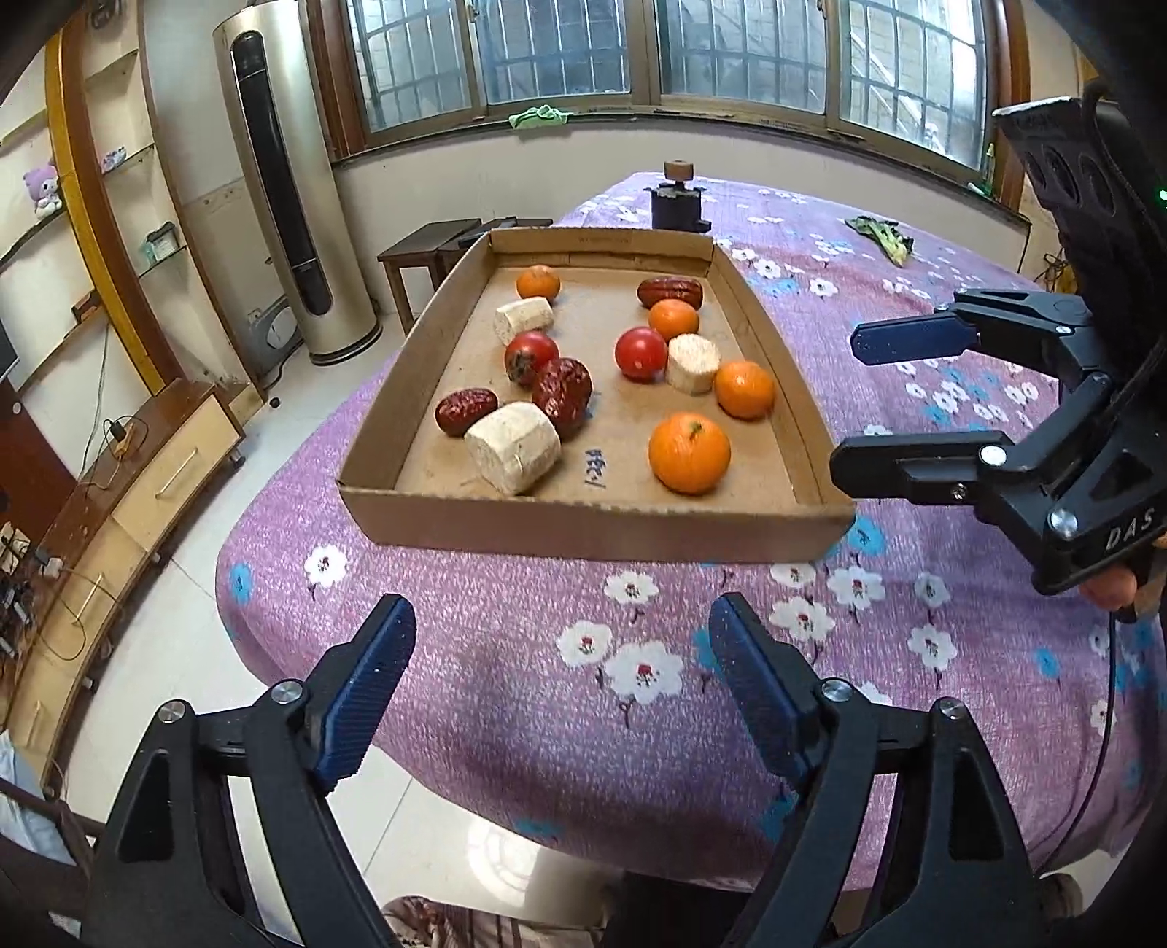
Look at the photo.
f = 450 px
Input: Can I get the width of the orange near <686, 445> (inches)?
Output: 1.4in
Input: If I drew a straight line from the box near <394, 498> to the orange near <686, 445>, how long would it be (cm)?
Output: 11.5cm
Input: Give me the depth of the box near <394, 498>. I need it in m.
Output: 0.155m
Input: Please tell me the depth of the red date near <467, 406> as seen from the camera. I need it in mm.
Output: 216mm
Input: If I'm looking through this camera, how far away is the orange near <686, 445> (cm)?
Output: 17.8cm
